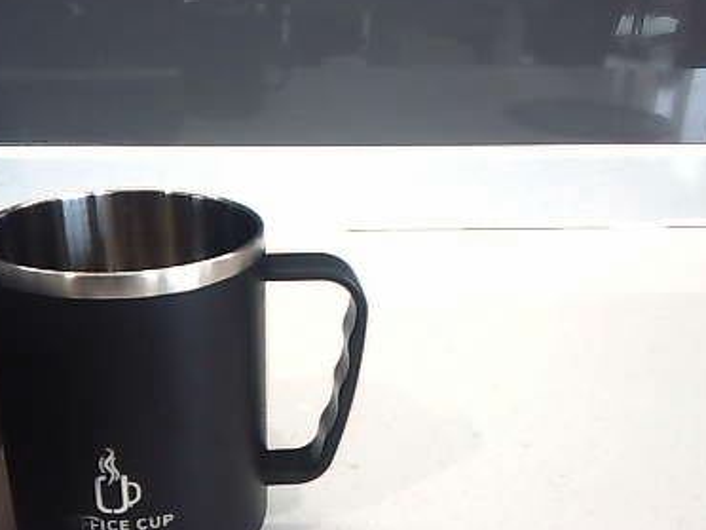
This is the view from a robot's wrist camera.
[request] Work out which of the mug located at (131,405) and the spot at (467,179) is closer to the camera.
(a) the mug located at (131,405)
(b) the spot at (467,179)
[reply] (a) the mug located at (131,405)
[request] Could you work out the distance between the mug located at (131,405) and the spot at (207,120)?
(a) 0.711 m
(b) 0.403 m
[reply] (b) 0.403 m
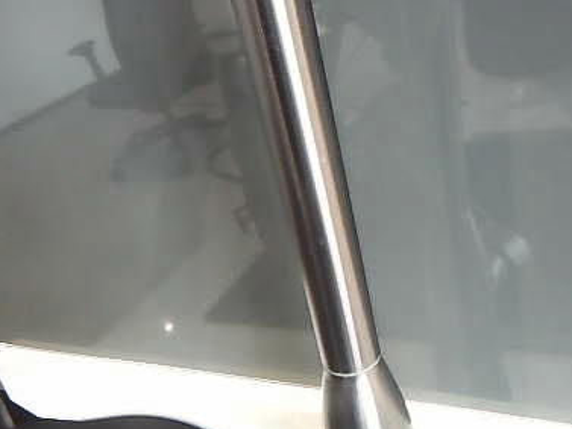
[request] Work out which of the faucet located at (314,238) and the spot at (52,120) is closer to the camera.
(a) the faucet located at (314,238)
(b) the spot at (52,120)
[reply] (a) the faucet located at (314,238)
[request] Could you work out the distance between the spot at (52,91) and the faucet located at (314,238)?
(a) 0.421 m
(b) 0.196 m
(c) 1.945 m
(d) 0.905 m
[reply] (b) 0.196 m
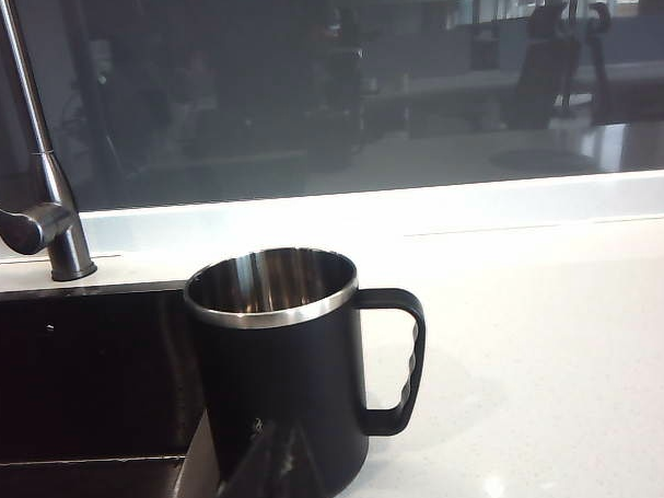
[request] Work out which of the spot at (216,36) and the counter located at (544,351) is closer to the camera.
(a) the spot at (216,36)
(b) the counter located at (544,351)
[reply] (b) the counter located at (544,351)
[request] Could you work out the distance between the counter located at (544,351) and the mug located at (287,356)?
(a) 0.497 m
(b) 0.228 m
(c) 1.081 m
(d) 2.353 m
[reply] (b) 0.228 m
